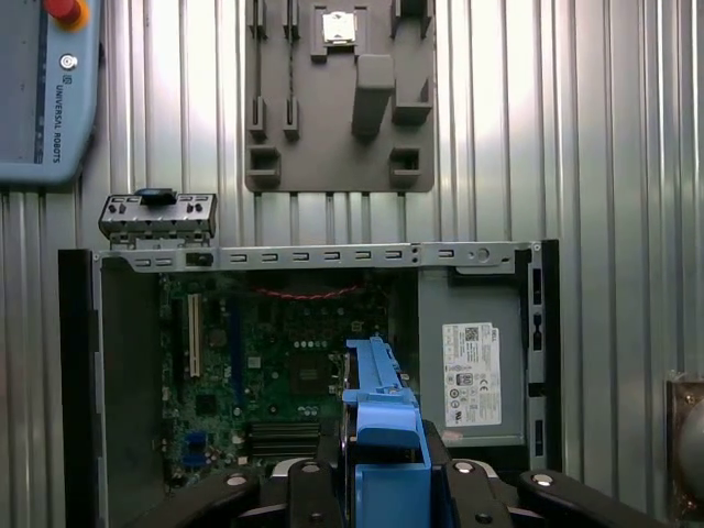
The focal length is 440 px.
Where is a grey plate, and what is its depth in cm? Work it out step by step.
Location: (331, 144)
Edge pixels: (245, 96), (433, 96)
Span in the image = 433 − 245 = 188 px
Real span ≈ 20.1 cm
Depth = focal length × real span ÷ span in the image = 440 × 20.1 ÷ 188 = 47.0 cm
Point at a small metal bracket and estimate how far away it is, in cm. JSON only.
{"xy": [157, 216], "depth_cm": 34.7}
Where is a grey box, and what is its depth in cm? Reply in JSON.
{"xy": [435, 331], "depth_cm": 32.8}
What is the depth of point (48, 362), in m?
0.48
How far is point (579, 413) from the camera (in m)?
0.49
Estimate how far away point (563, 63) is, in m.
0.49
